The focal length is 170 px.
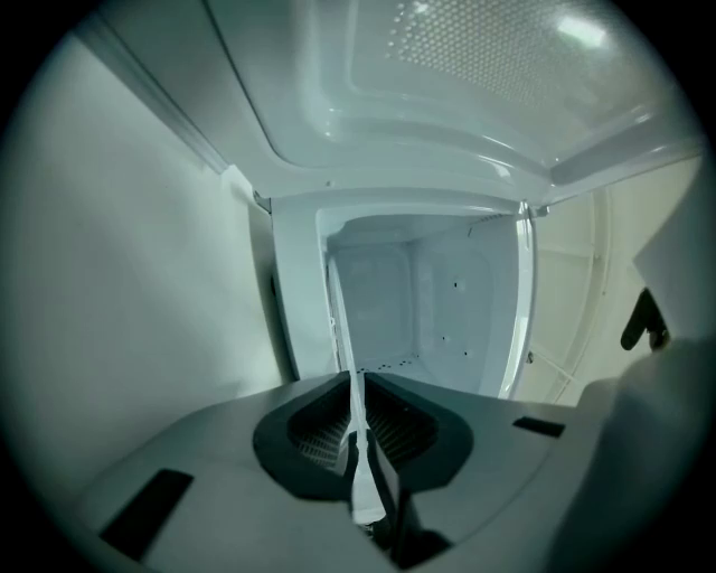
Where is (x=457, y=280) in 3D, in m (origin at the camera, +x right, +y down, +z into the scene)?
(0.149, -0.010, 0.242)

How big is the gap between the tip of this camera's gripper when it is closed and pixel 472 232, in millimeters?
182

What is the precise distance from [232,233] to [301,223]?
0.042 meters

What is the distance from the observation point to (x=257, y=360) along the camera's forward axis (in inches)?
3.69

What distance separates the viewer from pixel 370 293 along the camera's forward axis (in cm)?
36.0

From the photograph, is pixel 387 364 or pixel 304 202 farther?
pixel 387 364

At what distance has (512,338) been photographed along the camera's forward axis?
13.3cm

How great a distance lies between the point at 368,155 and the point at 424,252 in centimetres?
27.7

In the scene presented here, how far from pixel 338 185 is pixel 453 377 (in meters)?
0.319

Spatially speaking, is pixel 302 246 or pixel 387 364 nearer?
pixel 302 246

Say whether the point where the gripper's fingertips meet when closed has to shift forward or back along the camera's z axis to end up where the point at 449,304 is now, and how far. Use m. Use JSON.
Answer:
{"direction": "forward", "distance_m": 0.163}

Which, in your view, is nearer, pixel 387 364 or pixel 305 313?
pixel 305 313

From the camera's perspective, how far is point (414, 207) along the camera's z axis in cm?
10.5

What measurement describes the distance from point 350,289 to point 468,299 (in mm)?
221

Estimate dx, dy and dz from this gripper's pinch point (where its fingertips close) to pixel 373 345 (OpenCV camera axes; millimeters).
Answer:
(20, 82, 267)

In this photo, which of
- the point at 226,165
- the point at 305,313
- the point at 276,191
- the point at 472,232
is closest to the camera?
the point at 226,165

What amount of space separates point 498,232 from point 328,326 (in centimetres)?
17.9

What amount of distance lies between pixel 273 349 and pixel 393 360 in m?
0.318

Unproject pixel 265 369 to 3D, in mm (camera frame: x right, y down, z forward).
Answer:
(-65, 57, 100)

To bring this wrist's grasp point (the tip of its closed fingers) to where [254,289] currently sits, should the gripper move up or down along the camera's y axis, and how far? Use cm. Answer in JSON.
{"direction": "up", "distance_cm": 5.2}

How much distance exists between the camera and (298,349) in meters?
0.103

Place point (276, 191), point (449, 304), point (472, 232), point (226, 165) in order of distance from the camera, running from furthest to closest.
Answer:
1. point (449, 304)
2. point (472, 232)
3. point (276, 191)
4. point (226, 165)

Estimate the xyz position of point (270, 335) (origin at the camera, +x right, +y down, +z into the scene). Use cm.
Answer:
(-6.8, 3.6, 11.5)

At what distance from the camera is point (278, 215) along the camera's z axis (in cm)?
9.0

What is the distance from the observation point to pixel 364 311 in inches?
14.30

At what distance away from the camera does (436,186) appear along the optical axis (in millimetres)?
87

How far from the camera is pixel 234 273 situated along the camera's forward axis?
0.272ft
